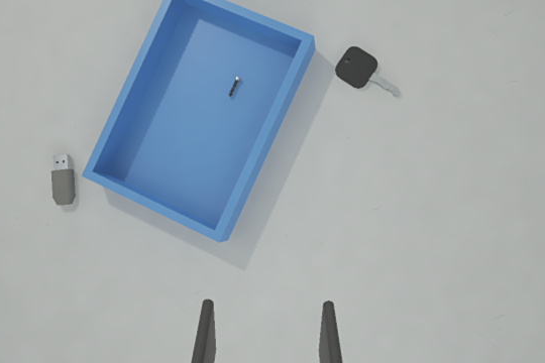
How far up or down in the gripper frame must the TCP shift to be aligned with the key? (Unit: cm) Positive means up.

+0.8

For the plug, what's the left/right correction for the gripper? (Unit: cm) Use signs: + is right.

-16.1

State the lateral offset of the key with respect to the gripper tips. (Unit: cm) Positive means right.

+6.6

